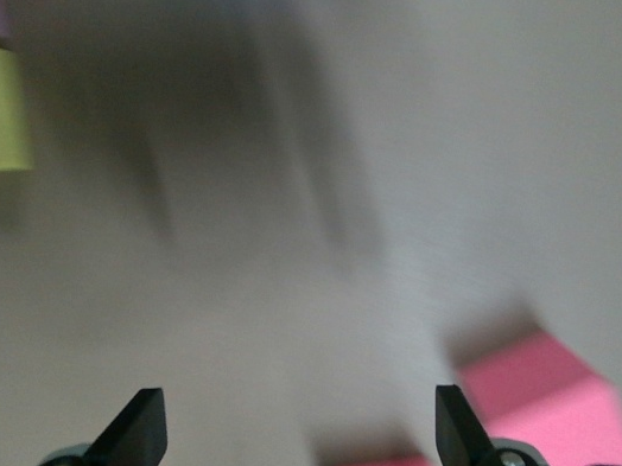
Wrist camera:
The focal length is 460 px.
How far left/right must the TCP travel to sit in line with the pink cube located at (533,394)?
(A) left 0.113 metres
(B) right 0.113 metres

(B) right 0.113 metres

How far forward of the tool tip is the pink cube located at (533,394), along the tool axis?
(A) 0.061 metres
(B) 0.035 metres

(A) 0.061 metres

